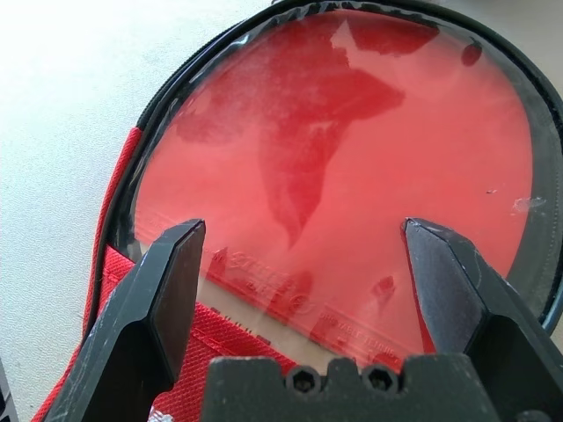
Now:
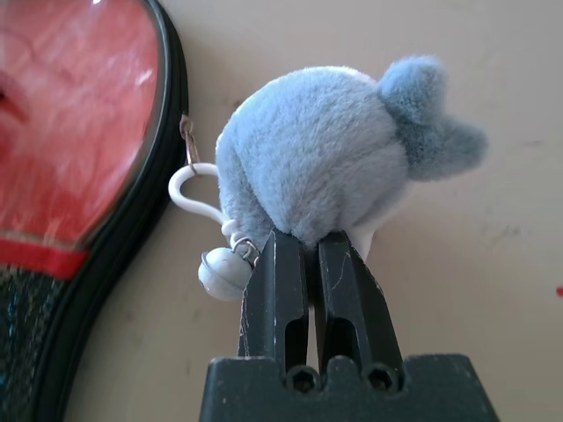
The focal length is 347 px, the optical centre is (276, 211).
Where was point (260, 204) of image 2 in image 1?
out of view
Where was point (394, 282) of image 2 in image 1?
out of view
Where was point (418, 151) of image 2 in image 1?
out of view
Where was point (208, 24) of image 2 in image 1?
out of view
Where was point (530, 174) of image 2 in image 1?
out of view
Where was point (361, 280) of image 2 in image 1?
on the gripper
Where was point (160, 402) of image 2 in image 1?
out of view
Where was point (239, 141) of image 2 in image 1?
out of view
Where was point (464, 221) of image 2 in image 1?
out of view
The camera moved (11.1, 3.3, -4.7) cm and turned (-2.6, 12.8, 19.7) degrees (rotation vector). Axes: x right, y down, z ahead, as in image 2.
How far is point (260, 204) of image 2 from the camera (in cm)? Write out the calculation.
Match in image 1: out of view, so can't triangulate
Estimated depth ≈ 10.9 cm
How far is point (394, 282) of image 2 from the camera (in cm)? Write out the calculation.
Match in image 1: out of view, so can't triangulate
Estimated depth ≈ 15.1 cm
